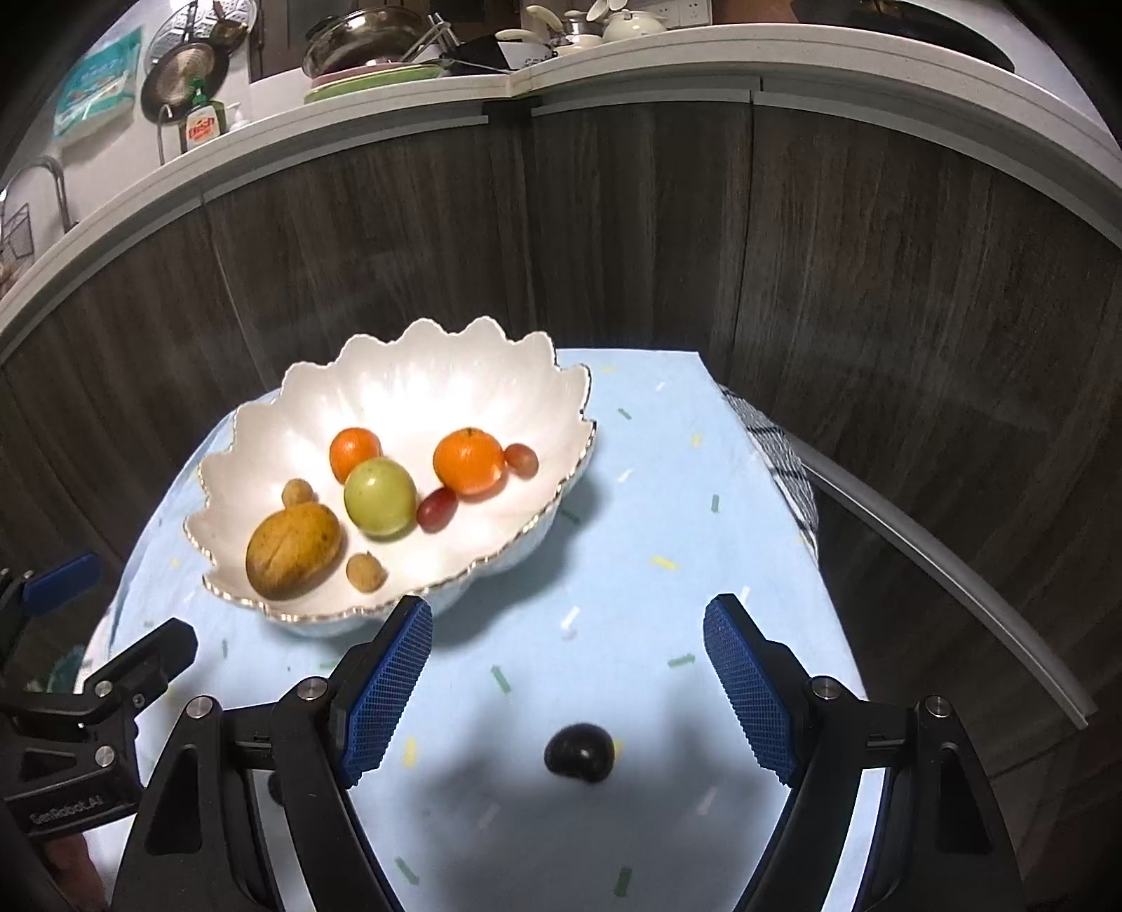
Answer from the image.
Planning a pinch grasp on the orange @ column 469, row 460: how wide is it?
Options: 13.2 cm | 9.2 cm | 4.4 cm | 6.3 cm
4.4 cm
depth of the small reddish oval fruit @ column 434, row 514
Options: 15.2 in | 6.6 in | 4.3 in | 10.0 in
10.0 in
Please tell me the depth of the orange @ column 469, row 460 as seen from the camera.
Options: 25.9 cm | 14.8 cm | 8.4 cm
25.9 cm
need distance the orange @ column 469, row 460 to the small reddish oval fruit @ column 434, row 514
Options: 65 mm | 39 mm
39 mm
